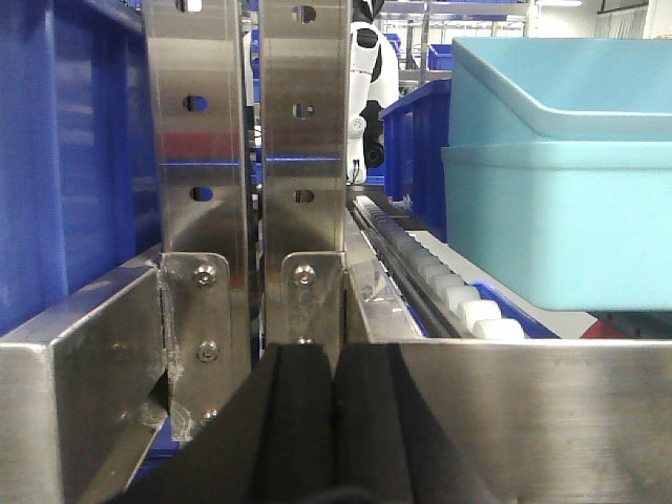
Of the surface at (342,465) and the surface at (209,218), the one with the larger depth is the surface at (209,218).
Of the surface at (538,193) and the surface at (340,408), the one farther from the camera is the surface at (538,193).
From where the picture was taken, the surface at (218,163) is about 10.9 in away.
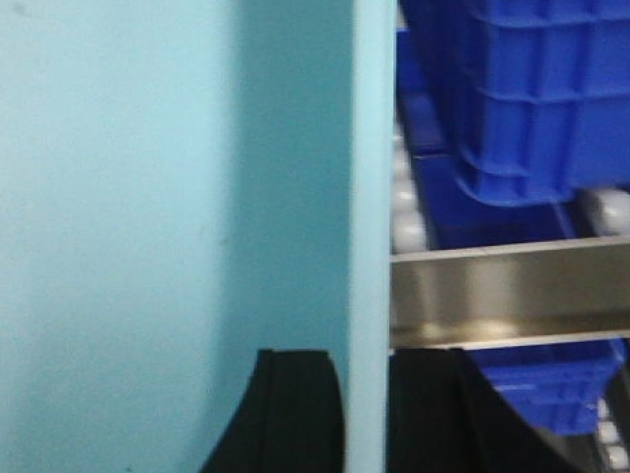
Of the surface at (567,420) and the surface at (267,396), the one with the larger depth is the surface at (567,420).
Of the surface at (480,191) and the surface at (348,389), the one farther from the camera is the surface at (480,191).
From where the picture was taken, the surface at (400,189) is about 20.9 in away.
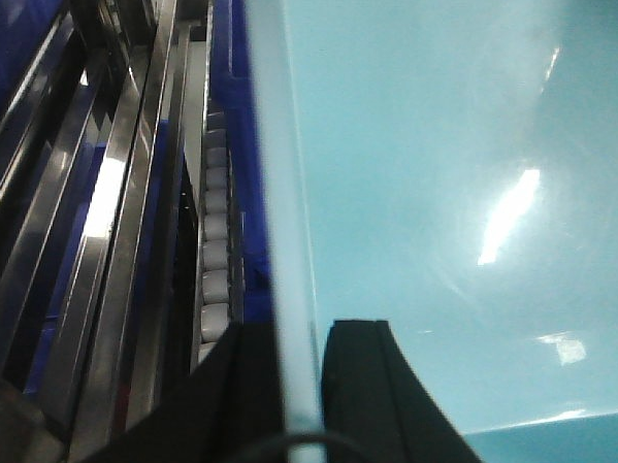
Of the surface at (558,95) and the surface at (79,26), the one with the larger depth is the surface at (79,26).
Of the surface at (279,321) and the surface at (96,56), the one farther from the camera is the surface at (96,56).
From where the picture was taken, the surface at (47,238) is about 19.2 in away.
